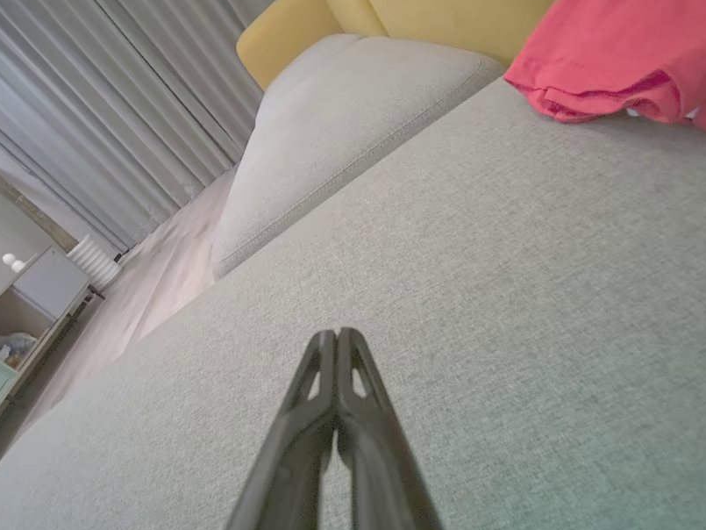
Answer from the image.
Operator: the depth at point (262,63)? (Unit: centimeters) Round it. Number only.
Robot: 282
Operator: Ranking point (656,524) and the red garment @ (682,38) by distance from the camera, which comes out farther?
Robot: red garment @ (682,38)
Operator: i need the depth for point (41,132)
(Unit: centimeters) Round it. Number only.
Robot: 341
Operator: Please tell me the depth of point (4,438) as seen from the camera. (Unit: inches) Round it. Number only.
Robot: 78
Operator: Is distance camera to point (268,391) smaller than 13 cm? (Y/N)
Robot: N.
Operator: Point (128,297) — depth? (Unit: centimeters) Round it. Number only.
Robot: 256
